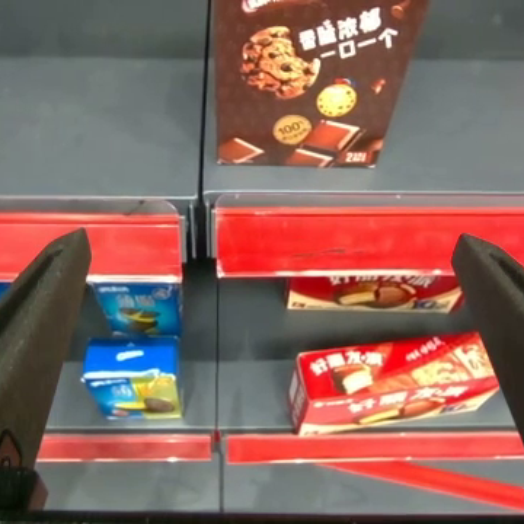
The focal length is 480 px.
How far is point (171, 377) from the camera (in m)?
0.49
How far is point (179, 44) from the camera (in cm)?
35.3
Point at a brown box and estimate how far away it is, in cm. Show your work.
Position in the image: (312, 56)
Opposite edges: (216, 83), (401, 83)
Span in the image = 401 - 216 = 185 px
True span ≈ 9.0 cm
Distance from the camera = focal length × true span / span in the image = 480 × 9.0 / 185 = 23.4 cm
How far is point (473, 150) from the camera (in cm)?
28.9
